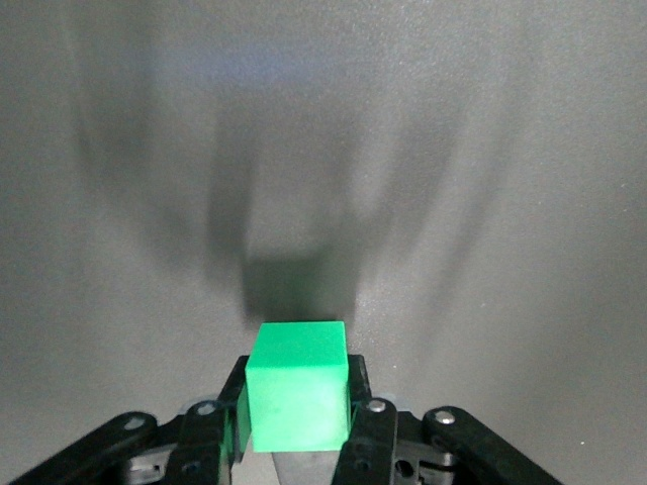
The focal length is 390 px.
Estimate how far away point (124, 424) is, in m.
0.108
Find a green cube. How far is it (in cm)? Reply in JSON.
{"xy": [298, 384], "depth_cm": 13.6}
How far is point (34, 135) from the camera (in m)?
0.146
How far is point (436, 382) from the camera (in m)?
0.192
